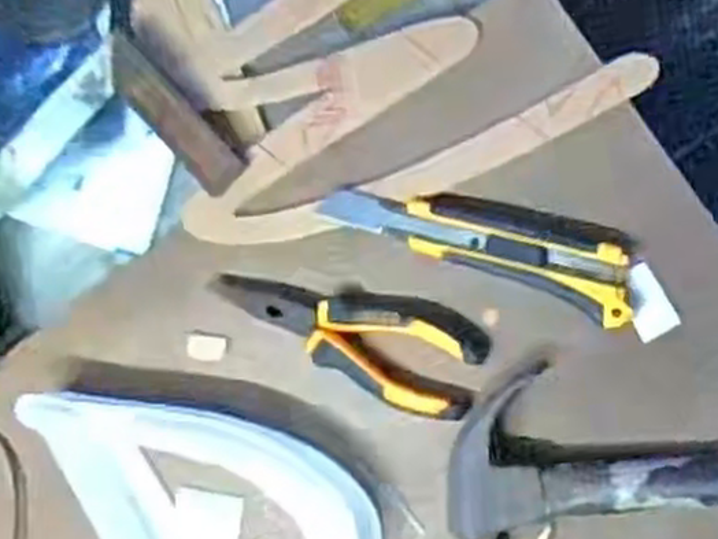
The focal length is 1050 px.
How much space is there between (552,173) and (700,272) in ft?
0.318

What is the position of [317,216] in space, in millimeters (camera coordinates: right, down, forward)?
(-22, -30, 605)

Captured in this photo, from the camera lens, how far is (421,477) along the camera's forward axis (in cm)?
58.9

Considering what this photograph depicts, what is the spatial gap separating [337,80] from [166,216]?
0.136m

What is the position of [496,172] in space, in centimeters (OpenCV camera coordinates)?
(7.6, -5.3, 57.5)

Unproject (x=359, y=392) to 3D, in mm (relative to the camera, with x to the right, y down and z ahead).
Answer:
(1, 69, 594)

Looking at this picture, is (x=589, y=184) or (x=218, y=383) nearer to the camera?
(x=589, y=184)

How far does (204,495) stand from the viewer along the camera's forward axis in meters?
0.631

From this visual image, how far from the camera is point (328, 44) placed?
629 mm

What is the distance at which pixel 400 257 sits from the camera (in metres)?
0.587

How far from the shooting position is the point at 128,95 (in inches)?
25.03

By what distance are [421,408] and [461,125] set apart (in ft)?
0.535

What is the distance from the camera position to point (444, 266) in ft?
1.912

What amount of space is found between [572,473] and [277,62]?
11.75 inches

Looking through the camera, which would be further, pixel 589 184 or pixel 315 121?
pixel 315 121

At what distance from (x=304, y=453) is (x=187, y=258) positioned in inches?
5.33

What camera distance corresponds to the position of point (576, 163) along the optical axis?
0.565 m

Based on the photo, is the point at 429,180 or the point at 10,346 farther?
the point at 10,346

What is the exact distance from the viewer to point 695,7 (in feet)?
2.458

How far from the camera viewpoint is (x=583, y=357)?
568 mm

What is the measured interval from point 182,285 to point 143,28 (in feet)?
0.527
